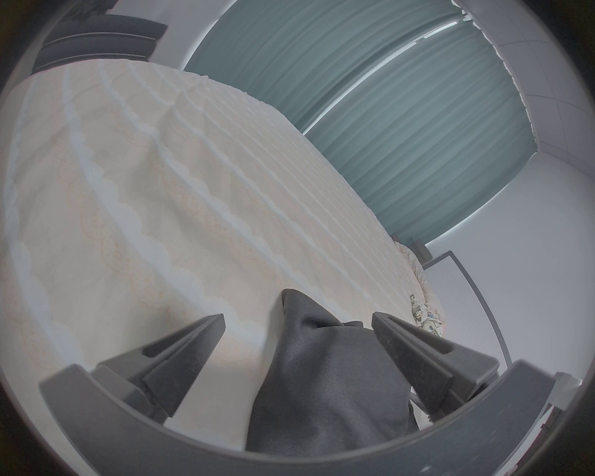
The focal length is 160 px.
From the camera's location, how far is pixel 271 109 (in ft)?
2.587

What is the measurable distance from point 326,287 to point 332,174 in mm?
725

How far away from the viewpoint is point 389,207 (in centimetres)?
147.0

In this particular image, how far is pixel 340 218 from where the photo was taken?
1.348ft

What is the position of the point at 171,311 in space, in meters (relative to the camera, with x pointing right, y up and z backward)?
(-0.071, -0.042, -0.072)

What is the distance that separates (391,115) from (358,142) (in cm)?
37.4

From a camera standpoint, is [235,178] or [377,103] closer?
[235,178]

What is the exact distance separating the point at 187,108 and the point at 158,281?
27.9cm

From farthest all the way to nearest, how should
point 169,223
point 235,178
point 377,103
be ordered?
point 377,103
point 235,178
point 169,223

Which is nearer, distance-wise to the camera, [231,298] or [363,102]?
[231,298]

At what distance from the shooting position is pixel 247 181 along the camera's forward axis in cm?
19.9

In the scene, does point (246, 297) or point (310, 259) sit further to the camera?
point (310, 259)

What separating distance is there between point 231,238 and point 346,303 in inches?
6.72

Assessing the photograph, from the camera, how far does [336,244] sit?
29.4cm

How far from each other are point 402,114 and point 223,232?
1626 millimetres

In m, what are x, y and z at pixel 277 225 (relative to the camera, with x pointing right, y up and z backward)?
(-0.023, 0.016, -0.194)

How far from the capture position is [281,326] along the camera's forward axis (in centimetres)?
12.1

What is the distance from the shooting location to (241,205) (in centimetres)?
16.7

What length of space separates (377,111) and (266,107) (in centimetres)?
94.2

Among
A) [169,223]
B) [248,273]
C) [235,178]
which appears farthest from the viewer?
[235,178]

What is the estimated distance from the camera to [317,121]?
3.842ft

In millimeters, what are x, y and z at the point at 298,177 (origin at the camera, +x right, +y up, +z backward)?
(3, 142, -359)

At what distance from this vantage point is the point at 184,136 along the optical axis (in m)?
0.152
